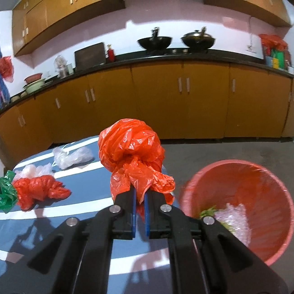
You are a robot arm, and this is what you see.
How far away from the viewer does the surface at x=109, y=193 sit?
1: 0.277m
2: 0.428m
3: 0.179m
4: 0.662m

1

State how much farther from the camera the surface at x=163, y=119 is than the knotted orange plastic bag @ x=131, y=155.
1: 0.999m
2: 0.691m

1

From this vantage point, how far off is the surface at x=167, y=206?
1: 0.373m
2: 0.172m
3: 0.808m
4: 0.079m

4

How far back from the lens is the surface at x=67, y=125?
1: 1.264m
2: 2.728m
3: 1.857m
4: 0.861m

1

